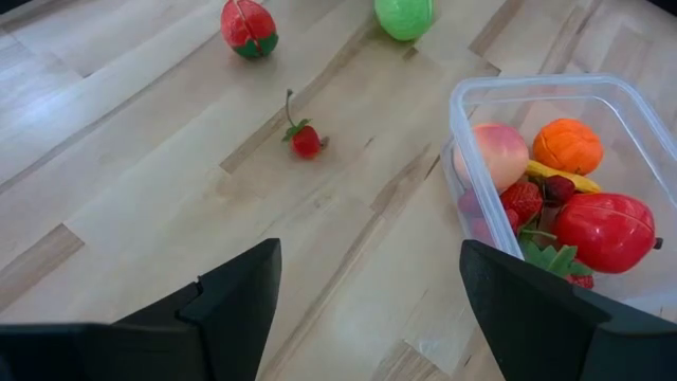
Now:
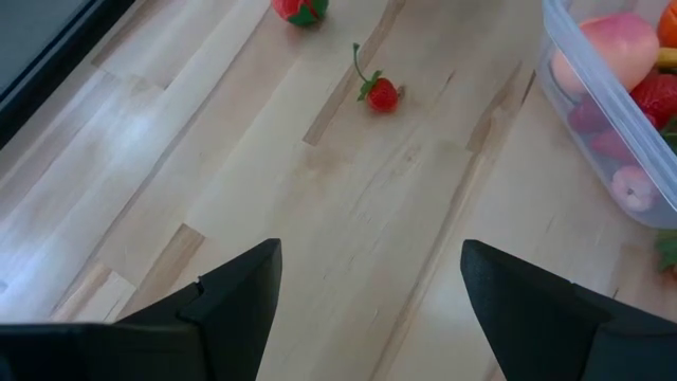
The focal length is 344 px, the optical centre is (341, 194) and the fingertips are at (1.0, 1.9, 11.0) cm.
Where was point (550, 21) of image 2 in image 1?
[452, 118]
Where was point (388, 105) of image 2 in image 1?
[309, 152]
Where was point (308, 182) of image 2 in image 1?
[214, 208]
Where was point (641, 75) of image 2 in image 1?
[514, 179]
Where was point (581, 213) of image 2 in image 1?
[453, 285]
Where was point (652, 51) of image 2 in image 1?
[523, 161]
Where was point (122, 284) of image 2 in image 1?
out of view
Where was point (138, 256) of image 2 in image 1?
out of view
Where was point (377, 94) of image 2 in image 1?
[301, 140]
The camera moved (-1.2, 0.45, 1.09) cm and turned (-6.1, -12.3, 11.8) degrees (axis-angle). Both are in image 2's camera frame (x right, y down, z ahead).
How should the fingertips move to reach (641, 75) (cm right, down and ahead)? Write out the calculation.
In image 1: (514, 179)
Lens distortion: small, but there's too little parallax to triangulate reliably
Depth by eye ≈ 21.1 cm
Right of the camera ≈ 18.7 cm
Down from the camera ≈ -7.4 cm
Offset = (right, down, depth) - fingertips = (18.7, -7.4, 21.1) - (1.0, 1.9, 11.0) = (17.7, -9.3, 10.1) cm
Between the fingers? no
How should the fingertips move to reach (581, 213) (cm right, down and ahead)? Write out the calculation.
In image 1: (453, 285)
Lens distortion: small
Corrected for the turn = (453, 285) rotated by (6.1, 12.3, -11.8) degrees = (553, 220)
Shift in x = 553 - 581 = -28 px
Pixels from centre = 553 - 341 = 212 px
Depth = (focal length × move right - pixels from centre × move ahead) / shift = (344 × (-1.2) - 212 × 1.09) / (-28) = (-412.8 - 231.08) / (-28) = -643.88 / (-28) = 23.0 cm
Right of the camera ≈ 16.3 cm
Down from the camera ≈ 1.3 cm
Offset = (right, down, depth) - fingertips = (16.3, 1.3, 23.0) - (1.0, 1.9, 11.0) = (15.3, -0.6, 12.0) cm
Between the fingers? no
